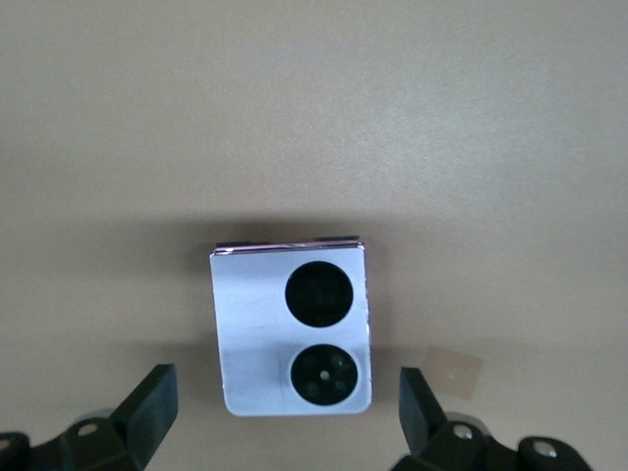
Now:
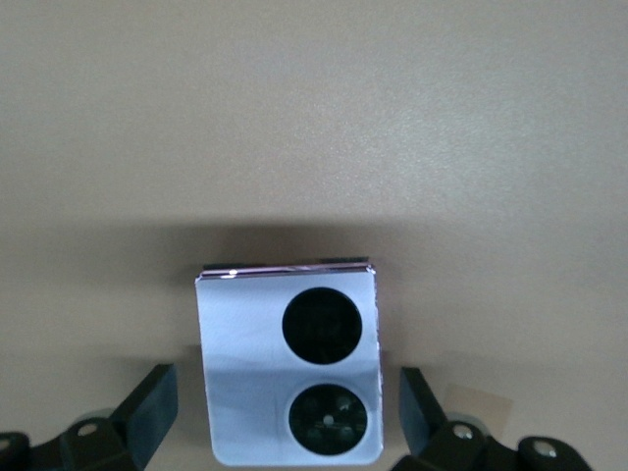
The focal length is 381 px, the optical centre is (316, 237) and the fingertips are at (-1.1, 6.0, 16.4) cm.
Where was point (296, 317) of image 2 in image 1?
[297, 287]
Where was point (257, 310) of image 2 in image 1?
[264, 281]
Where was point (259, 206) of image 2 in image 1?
[264, 192]
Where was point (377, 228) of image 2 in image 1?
[366, 211]
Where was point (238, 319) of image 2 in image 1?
[247, 289]
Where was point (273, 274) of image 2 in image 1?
[277, 250]
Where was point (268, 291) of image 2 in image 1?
[273, 265]
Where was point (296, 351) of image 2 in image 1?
[297, 316]
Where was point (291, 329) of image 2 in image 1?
[293, 297]
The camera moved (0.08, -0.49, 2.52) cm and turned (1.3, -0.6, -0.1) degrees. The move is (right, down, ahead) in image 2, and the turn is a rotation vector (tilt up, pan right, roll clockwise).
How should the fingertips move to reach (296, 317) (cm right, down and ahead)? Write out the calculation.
Match in image 1: (297, 287)
Lens distortion: small
Without the rotation = (297, 287) rotated by (-1.3, 0.6, 0.1) degrees = (301, 296)
Disparity in y = 296 - 317 = -21 px
Pixels from centre = 296 - 237 = 59 px
Depth = (focal length × move down - pixels from centre × move ahead) / disparity = (381 × (-0.49) - 59 × 2.52) / (-21) = (-186.69 - 148.68) / (-21) = -335.37 / (-21) = 16.0 cm
Right of the camera = (x - centre x) × depth / focal length = (296 - 316) × 16.0 / 381 = -0.8 cm
Down from the camera = (y - centre y) × depth / focal length = (317 - 237) × 16.0 / 381 = 3.4 cm
From the fingertips = (right, down, depth) - fingertips = (-0.8, 3.4, 16.0) - (-1.1, 6.0, 16.4) = (0.3, -2.6, -0.4) cm
Between the fingers? no
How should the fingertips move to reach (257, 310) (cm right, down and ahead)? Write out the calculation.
Match in image 1: (264, 281)
Lens distortion: small
Without the rotation = (264, 281) rotated by (-1.3, 0.6, 0.1) degrees = (268, 290)
Disparity in y = 290 - 310 = -20 px
Pixels from centre = 290 - 237 = 53 px
Depth = (focal length × move down - pixels from centre × move ahead) / disparity = (381 × (-0.49) - 53 × 2.52) / (-20) = (-186.69 - 133.56) / (-20) = -320.25 / (-20) = 16.0 cm
Right of the camera = (x - centre x) × depth / focal length = (257 - 316) × 16.0 / 381 = -2.5 cm
Down from the camera = (y - centre y) × depth / focal length = (310 - 237) × 16.0 / 381 = 3.1 cm
From the fingertips = (right, down, depth) - fingertips = (-2.5, 3.1, 16.0) - (-1.1, 6.0, 16.4) = (-1.4, -2.9, -0.4) cm
Between the fingers? no
